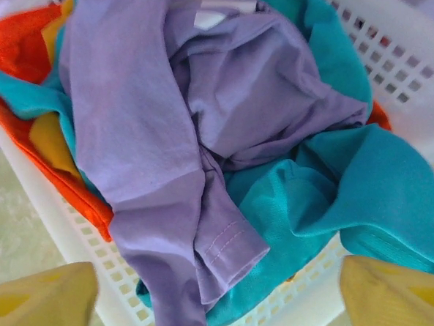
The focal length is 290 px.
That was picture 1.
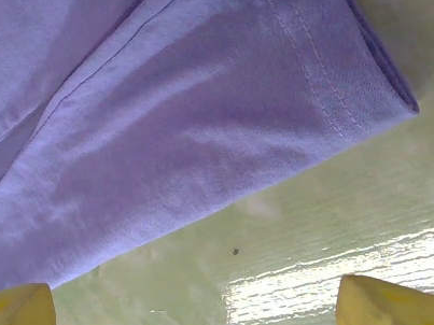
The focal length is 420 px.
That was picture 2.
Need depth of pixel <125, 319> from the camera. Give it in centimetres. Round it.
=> Approx. 23cm
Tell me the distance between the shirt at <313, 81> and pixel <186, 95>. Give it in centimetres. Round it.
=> Approx. 5cm
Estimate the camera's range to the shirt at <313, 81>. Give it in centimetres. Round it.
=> Approx. 14cm
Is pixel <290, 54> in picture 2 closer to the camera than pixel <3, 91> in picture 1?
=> Yes
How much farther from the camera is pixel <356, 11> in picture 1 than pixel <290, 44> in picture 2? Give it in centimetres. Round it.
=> 5cm
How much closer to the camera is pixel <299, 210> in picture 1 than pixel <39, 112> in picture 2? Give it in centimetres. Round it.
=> 6cm
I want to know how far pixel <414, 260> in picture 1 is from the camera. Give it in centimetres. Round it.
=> Approx. 13cm
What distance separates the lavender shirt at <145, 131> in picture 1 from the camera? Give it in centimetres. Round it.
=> Approx. 17cm
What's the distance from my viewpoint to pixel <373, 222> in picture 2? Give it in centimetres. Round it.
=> Approx. 16cm
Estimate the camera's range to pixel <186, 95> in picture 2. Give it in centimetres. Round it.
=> Approx. 16cm
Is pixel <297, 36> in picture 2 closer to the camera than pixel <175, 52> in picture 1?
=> Yes
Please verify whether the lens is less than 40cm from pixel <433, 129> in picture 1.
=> Yes
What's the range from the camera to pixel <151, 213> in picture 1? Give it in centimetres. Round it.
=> Approx. 18cm
